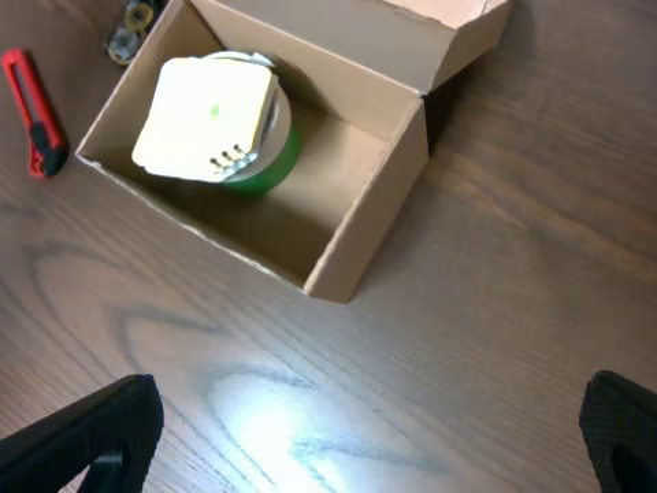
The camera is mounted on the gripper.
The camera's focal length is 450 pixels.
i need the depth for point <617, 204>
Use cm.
30.5 centimetres
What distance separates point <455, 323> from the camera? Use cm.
32.2 centimetres
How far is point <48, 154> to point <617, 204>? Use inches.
19.2 inches
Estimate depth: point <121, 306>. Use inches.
15.6 inches
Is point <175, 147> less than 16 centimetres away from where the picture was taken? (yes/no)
no
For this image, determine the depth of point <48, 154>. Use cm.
42.9 centimetres
